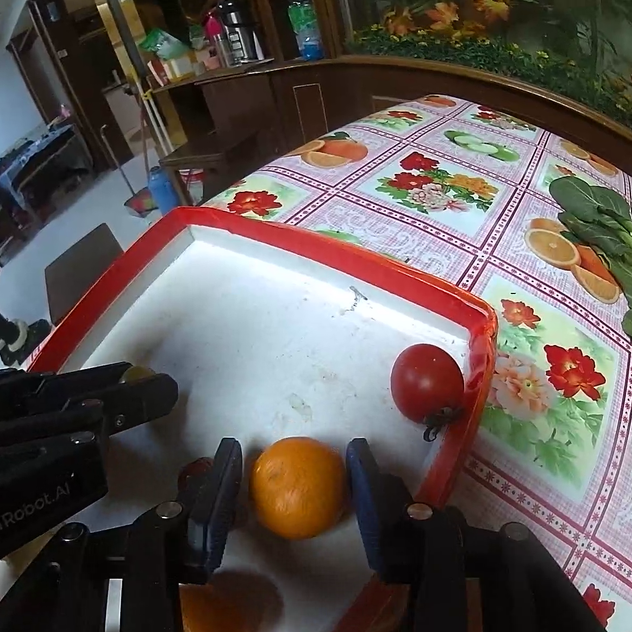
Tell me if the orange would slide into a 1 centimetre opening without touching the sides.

no

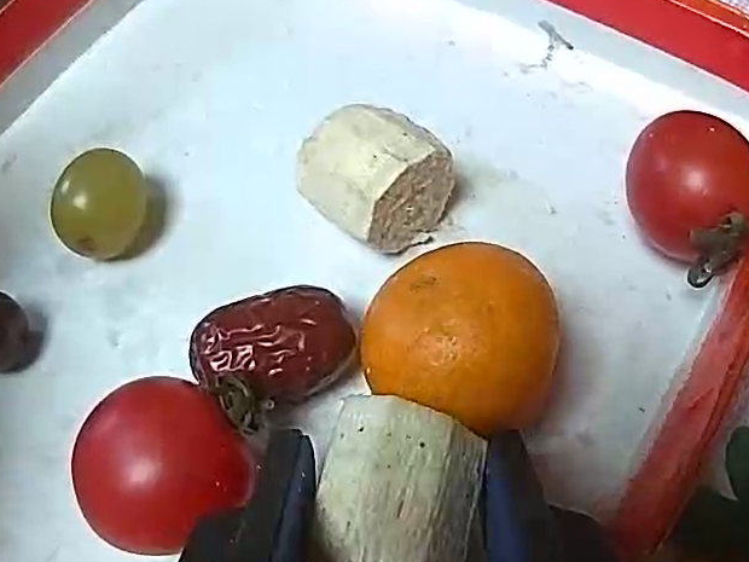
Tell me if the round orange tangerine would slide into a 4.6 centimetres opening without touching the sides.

yes

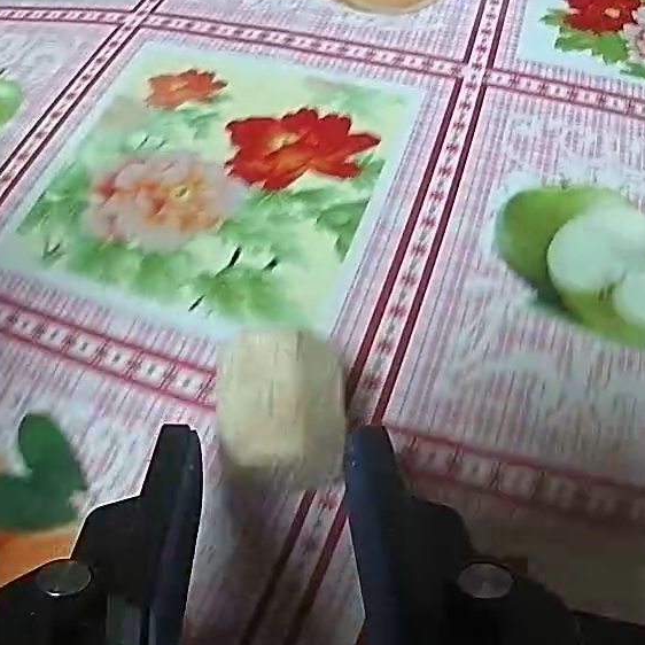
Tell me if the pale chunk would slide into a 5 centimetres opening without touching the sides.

yes

